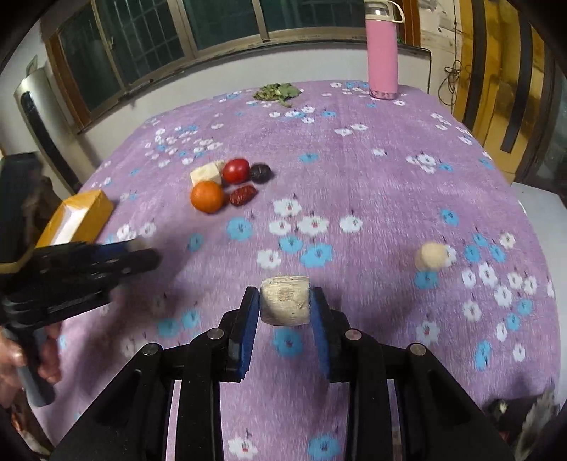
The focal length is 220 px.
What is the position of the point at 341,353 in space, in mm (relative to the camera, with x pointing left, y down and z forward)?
(-21, 41, 67)

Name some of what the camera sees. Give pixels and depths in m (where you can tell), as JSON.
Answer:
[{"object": "pink bottle", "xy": [382, 53]}, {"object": "purple flowered tablecloth", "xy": [354, 170], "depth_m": 0.229}]

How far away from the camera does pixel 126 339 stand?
0.491 feet

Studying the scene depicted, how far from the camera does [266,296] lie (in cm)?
11.3

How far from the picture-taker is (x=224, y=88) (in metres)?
1.020

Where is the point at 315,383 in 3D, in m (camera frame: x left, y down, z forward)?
(-0.022, 0.095, 0.118)

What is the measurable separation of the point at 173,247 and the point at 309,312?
0.524ft

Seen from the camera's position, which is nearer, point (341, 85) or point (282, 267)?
point (282, 267)

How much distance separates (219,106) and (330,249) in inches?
18.94

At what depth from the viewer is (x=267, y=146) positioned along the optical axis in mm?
288

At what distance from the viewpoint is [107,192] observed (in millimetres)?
330

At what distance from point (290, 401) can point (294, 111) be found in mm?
417

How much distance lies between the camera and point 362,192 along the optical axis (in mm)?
207

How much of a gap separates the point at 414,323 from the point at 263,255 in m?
0.133

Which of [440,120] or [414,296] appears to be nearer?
[414,296]

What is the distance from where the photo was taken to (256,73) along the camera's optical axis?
94.5cm

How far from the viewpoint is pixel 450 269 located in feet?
0.462

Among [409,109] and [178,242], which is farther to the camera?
[409,109]
